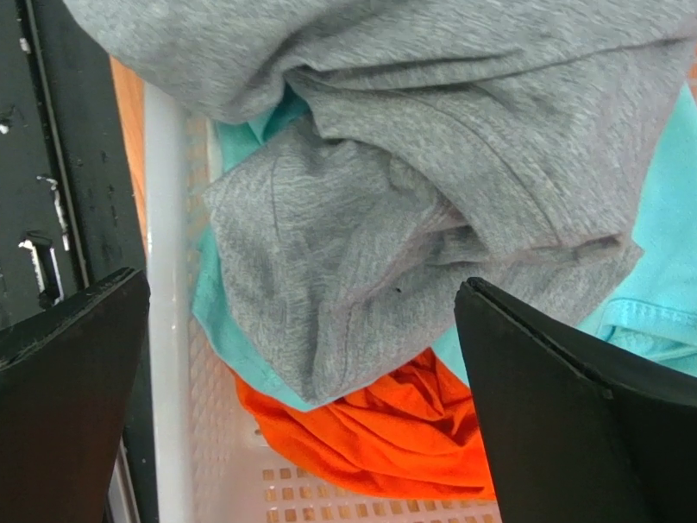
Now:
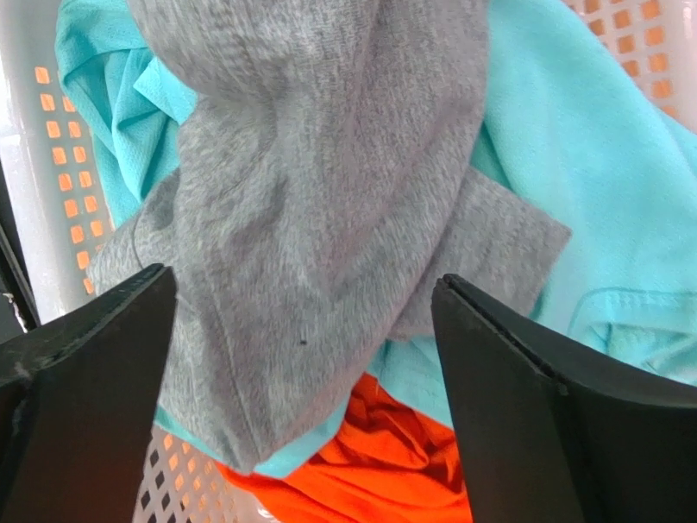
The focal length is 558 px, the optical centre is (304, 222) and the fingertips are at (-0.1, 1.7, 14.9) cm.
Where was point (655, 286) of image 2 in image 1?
[672, 303]
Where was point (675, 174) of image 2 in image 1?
out of view
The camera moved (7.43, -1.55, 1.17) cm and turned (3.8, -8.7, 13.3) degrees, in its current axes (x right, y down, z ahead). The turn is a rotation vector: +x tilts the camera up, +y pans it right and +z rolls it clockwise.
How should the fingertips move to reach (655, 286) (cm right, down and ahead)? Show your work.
Match in image 1: (672, 303)
Lens distortion: small
Without the rotation = (672, 303) rotated by (-3.8, 8.7, -13.3) degrees = (826, 244)
Shift in x = 826 − 655 = 171 px
Pixels from centre = 826 − 304 = 522 px
Depth = (focal length × move right − pixels from centre × move ahead) ÷ shift = (558 × 7.43 − 522 × 1.17) ÷ 171 = (4145.94 − 610.74) ÷ 171 = 3535.2 ÷ 171 = 20.7 cm
Right of the camera ≈ 13.2 cm
Down from the camera ≈ 2.4 cm
Offset = (right, down, depth) − fingertips = (13.2, 2.4, 20.7) − (-0.1, 1.7, 14.9) = (13.3, 0.7, 5.8) cm
Between the fingers? no
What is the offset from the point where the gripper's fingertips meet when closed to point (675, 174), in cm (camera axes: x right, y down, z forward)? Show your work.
Match in image 1: out of view, so can't triangulate
Depth by eye ≈ 19.6 cm
Right of the camera ≈ 13.2 cm
Down from the camera ≈ -1.7 cm
Offset = (right, down, depth) − fingertips = (13.2, -1.7, 19.6) − (-0.1, 1.7, 14.9) = (13.3, -3.4, 4.7) cm
Between the fingers? no
